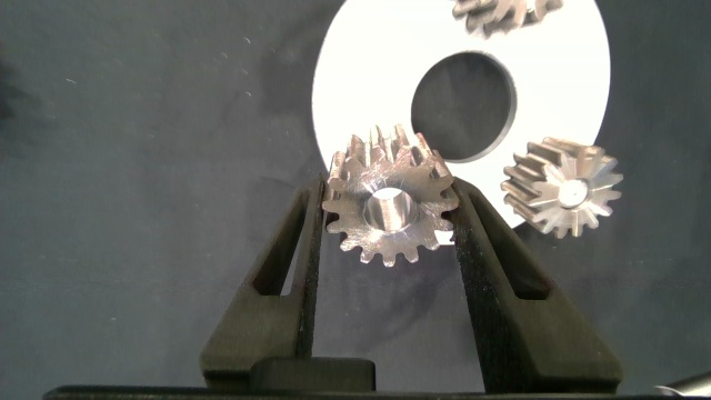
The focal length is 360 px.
> please estimate depth for the surface at (x=454, y=72)
A. 17 cm B. 29 cm C. 10 cm D. 6 cm
A.
> please estimate depth for the surface at (x=380, y=241)
A. 41 cm B. 22 cm C. 12 cm D. 77 cm
C.
> please estimate depth for the surface at (x=180, y=27)
A. 4 cm B. 31 cm C. 15 cm D. 7 cm
C.
> please estimate depth for the surface at (x=353, y=275)
A. 30 cm B. 20 cm
B.
> please estimate depth for the surface at (x=517, y=328)
A. 7 cm B. 3 cm C. 4 cm
A.
> please estimate depth for the surface at (x=122, y=130)
A. 16 cm B. 29 cm
A.
> how far is it the surface at (x=454, y=72) to the surface at (x=122, y=130)
A. 29 cm B. 16 cm C. 53 cm D. 8 cm
B.
